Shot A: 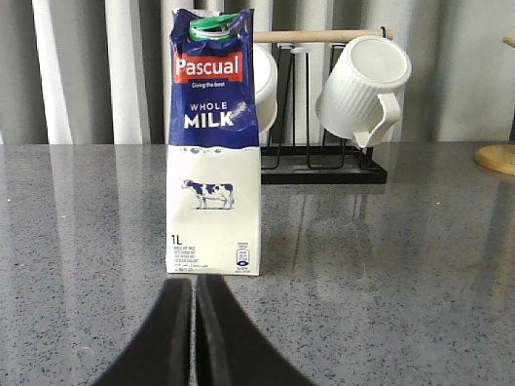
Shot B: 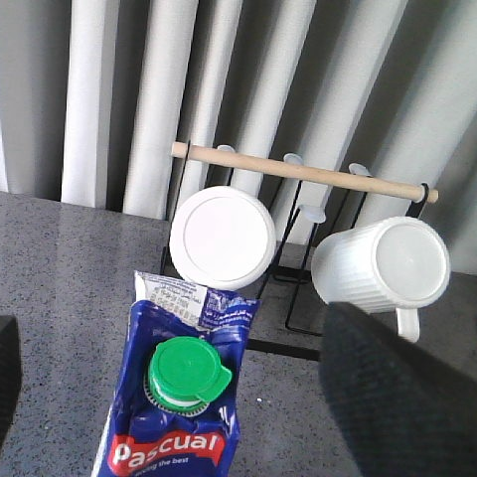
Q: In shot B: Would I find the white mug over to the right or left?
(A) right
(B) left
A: A
